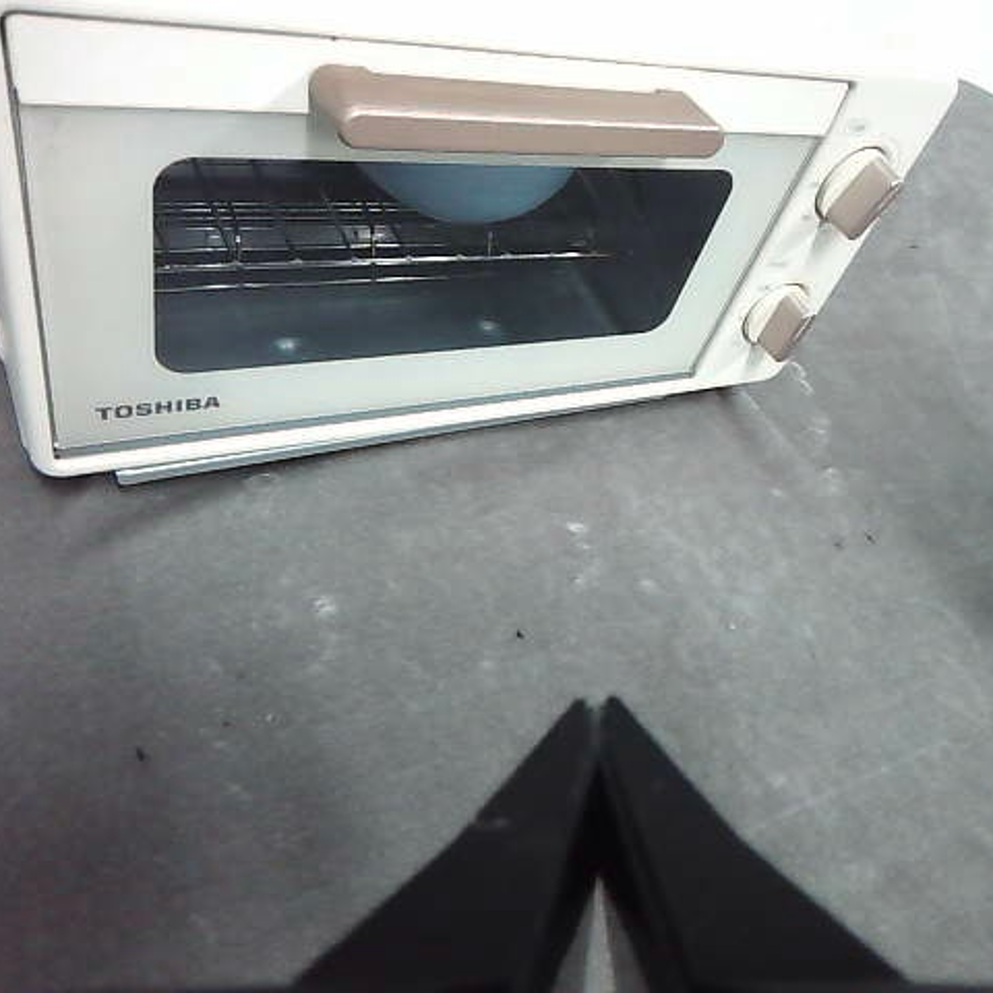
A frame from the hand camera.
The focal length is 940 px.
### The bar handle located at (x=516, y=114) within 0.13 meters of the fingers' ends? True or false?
False.

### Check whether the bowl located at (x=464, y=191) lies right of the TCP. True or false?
False.

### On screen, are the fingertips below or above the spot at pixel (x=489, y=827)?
Above.

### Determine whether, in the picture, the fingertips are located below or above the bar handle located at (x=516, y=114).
Below.

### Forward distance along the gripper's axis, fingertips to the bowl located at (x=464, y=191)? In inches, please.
9.7

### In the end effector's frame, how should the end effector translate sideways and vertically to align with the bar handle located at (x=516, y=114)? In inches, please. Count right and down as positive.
-1.0, -3.1

